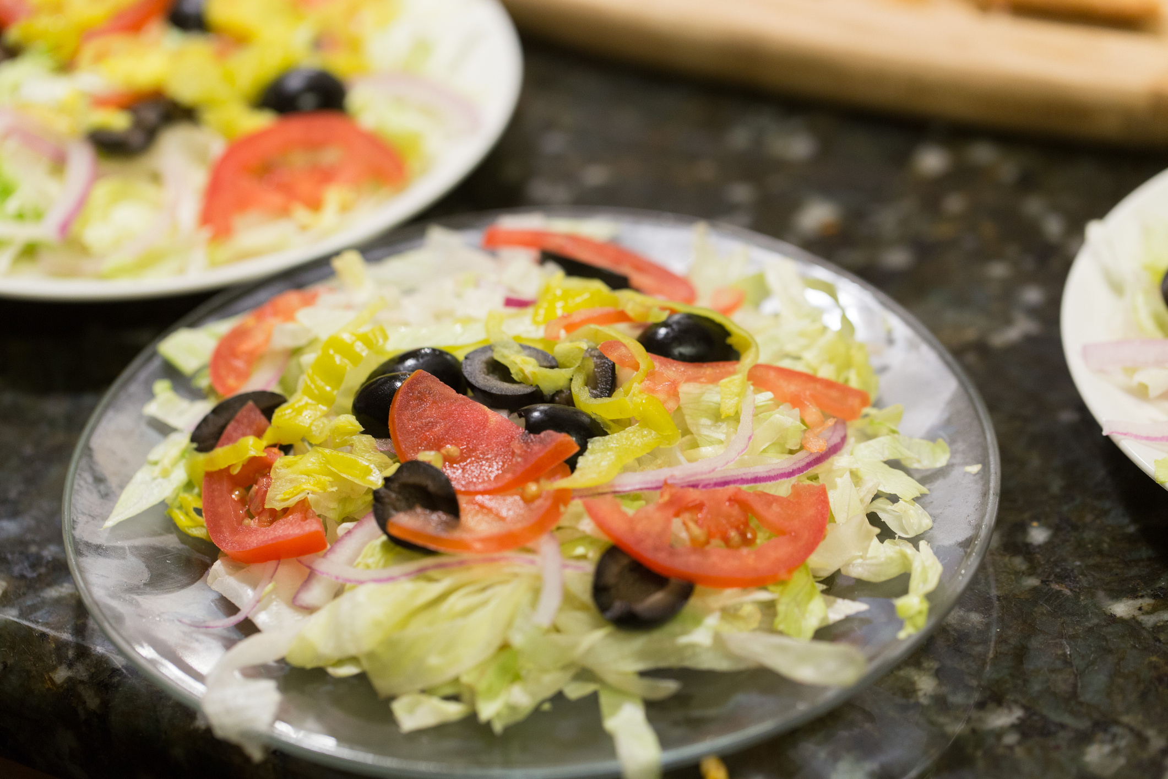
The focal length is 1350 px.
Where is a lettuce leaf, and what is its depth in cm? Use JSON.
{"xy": [800, 658], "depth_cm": 27.4}
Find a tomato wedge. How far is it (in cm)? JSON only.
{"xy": [715, 521], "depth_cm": 30.0}
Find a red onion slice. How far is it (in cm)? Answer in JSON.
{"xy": [422, 568], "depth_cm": 29.3}
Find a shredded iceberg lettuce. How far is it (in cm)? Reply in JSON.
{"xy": [155, 479], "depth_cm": 33.4}
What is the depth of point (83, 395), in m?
0.42
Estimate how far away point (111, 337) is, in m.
0.44
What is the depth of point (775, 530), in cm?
29.8
